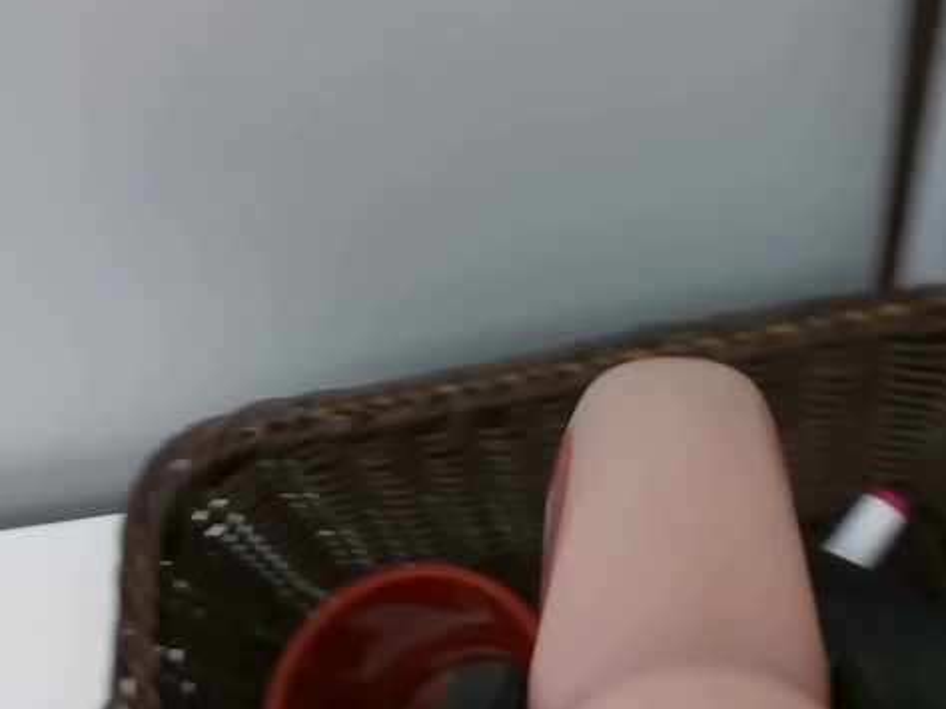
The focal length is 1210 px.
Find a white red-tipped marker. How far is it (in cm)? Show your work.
Location: (869, 526)
Endpoints: (848, 511), (890, 545)
Size in the image = √((890 − 848)² + (545 − 511)²) = 54 px
Actual size ≈ 2.0 cm
Distance from the camera = focal length × actual size / size in the image = 1210 × 2.0 / 54 = 44.8 cm
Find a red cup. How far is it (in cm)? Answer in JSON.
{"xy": [390, 684], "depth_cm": 40.7}
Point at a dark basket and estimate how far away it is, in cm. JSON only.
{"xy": [182, 518], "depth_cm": 39.6}
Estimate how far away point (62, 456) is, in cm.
50.4
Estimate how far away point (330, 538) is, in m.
0.439
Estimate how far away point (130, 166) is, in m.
0.356
